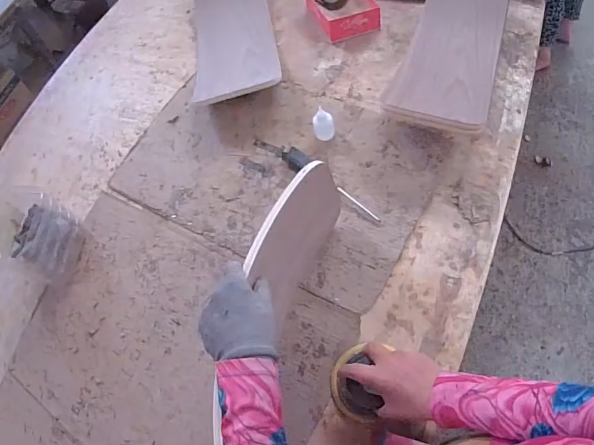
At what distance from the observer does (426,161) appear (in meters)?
0.724

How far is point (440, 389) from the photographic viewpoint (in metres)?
0.446

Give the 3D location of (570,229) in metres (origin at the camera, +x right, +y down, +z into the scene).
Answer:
(1.004, 0.011, 1.399)

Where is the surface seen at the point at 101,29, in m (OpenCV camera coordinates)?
(-0.603, -0.577, 1.135)

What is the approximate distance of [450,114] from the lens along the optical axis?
658mm

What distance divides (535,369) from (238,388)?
1.181 m

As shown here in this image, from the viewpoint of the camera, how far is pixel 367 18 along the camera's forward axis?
2.835 feet

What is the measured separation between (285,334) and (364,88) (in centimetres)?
48.5

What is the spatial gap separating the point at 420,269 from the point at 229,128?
44.4 cm

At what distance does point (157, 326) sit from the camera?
2.230ft

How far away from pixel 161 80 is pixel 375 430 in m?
0.848

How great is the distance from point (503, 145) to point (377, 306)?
1.225 ft

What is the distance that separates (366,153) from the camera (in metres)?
0.752

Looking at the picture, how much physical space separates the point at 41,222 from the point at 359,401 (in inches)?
23.64

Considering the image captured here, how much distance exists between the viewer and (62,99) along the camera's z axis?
1.007 metres

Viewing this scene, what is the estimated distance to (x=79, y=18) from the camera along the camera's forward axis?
2555 mm

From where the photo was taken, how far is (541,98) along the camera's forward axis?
1622 mm

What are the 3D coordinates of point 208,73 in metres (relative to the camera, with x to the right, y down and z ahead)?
(-0.188, -0.306, 0.859)
